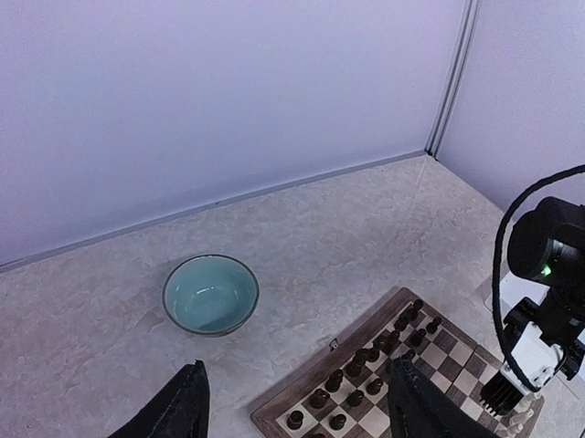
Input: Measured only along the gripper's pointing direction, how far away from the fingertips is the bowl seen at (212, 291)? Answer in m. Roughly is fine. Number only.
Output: 0.27
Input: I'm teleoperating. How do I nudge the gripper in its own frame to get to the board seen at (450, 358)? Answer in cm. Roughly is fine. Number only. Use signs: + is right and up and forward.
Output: [21, -24, 18]
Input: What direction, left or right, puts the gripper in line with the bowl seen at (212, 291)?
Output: left
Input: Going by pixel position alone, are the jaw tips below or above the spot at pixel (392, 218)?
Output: Below
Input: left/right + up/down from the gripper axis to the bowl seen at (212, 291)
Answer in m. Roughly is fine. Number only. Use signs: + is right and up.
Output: [-0.11, -0.18]
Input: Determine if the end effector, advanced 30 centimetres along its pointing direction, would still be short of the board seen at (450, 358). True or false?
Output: False
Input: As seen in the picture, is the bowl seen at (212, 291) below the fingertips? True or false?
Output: False
